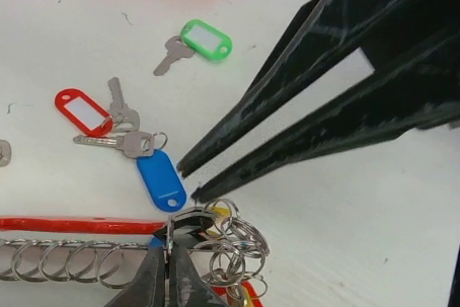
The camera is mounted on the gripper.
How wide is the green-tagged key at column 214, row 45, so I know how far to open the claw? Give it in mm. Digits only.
25
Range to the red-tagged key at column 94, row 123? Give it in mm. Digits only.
266
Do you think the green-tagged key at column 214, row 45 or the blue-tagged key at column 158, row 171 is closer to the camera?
blue-tagged key
